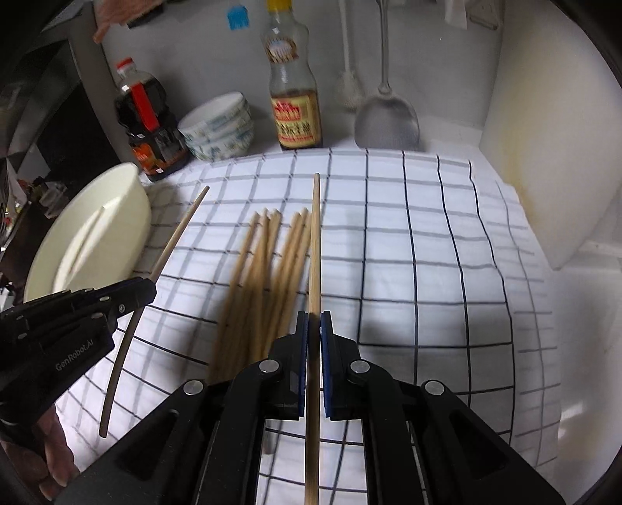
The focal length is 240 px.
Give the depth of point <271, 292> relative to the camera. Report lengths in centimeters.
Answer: 20.8
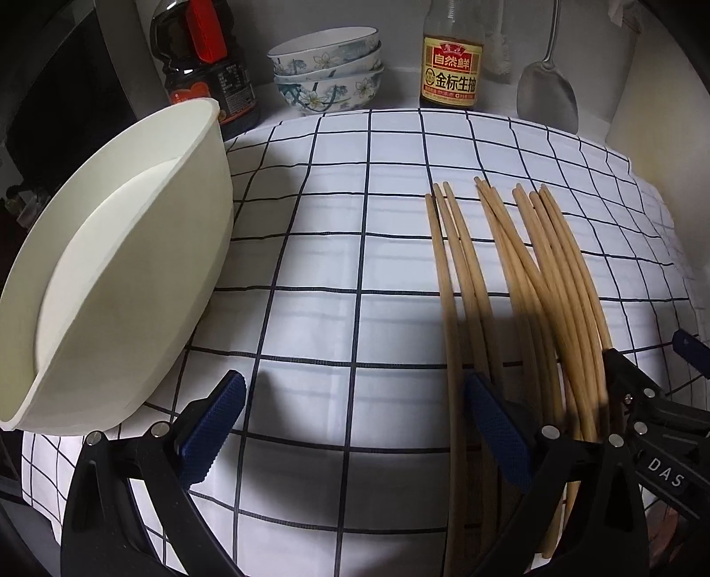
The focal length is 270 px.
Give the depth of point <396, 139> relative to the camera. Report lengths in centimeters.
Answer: 20.3
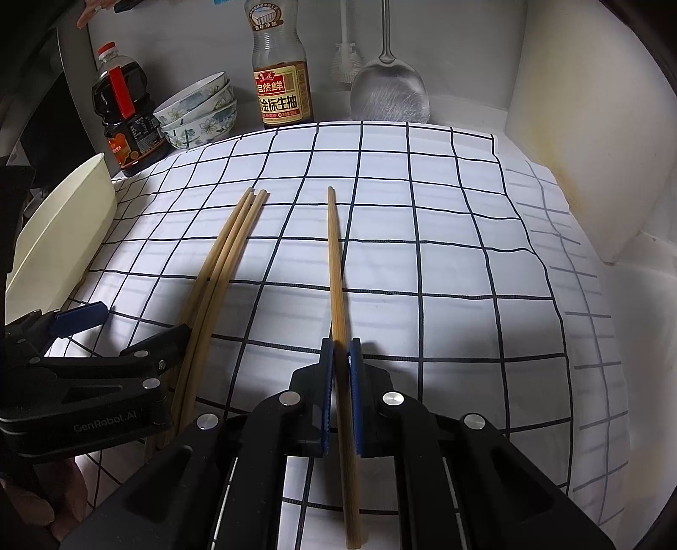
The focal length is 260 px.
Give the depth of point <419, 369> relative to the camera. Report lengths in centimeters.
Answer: 12.2
